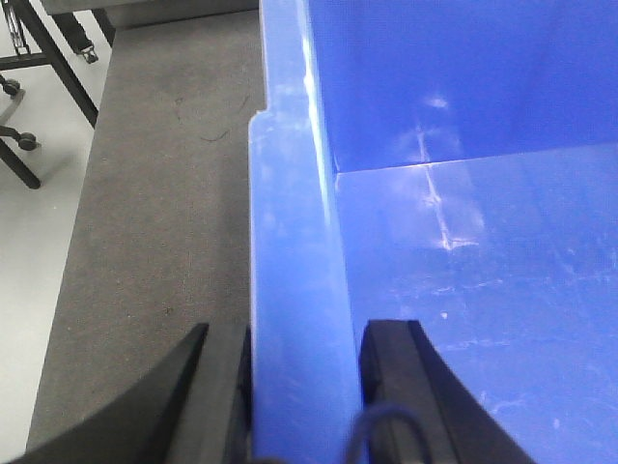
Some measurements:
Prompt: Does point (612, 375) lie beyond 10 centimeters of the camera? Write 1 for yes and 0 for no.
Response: 1

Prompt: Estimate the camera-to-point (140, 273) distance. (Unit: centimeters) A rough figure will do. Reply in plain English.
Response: Point (140, 273) is at a depth of 51 centimeters.

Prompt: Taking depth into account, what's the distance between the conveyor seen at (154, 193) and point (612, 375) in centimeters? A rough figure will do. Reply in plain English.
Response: As the crow flies, the conveyor seen at (154, 193) to point (612, 375) is 51 centimeters.

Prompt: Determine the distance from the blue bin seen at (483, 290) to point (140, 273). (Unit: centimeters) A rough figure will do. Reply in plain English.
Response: A straight line from the blue bin seen at (483, 290) to point (140, 273) would be 36 centimeters long.

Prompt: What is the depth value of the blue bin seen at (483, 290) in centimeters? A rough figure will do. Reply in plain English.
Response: The blue bin seen at (483, 290) has a depth from the camera of 28 centimeters.

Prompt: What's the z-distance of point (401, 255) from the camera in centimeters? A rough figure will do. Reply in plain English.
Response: From the viewpoint of this photo, point (401, 255) is 29 centimeters away.

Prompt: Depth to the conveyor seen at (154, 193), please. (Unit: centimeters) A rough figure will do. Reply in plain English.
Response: The camera sees the conveyor seen at (154, 193) at a depth of 60 centimeters.

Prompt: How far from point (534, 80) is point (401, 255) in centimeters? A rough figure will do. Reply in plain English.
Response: Straight-line distance, point (401, 255) to point (534, 80): 13 centimeters.

